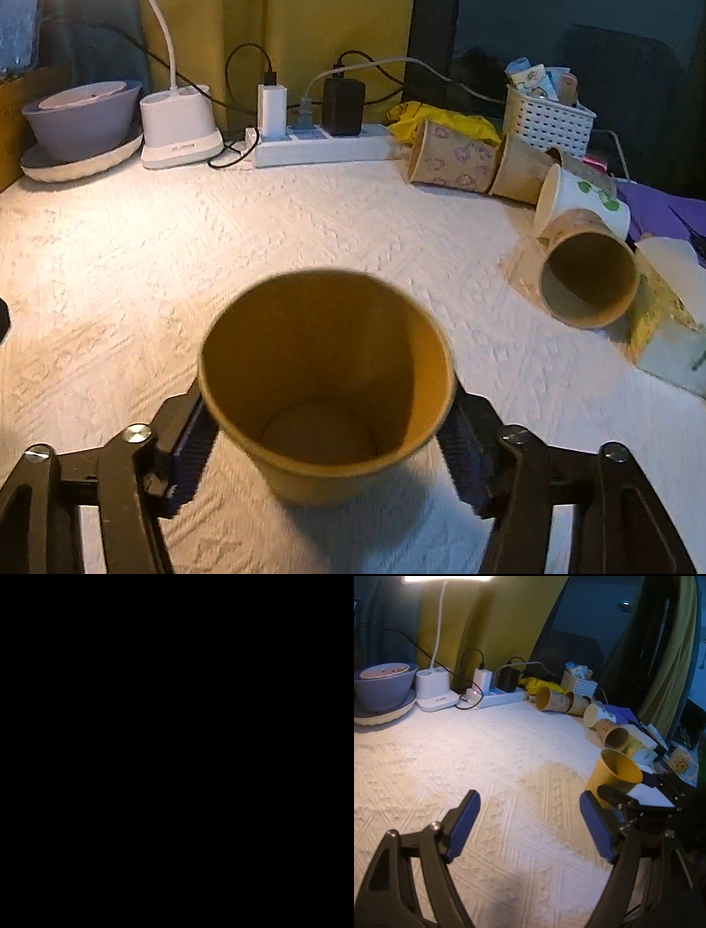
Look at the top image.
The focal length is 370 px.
the brown paper cup seen at (325, 394) depth ... 150 mm
nearer of the white textured cloth seen at (152, 244) and the spot at (113, 417) ... the spot at (113, 417)
the spot at (158, 175) camera depth ... 342 mm
farther of the spot at (233, 380) and the spot at (67, 86) ... the spot at (67, 86)
d(the white textured cloth seen at (152, 244), the brown paper cup seen at (325, 394)) ... 193 mm
the spot at (115, 266) depth estimate ... 228 mm
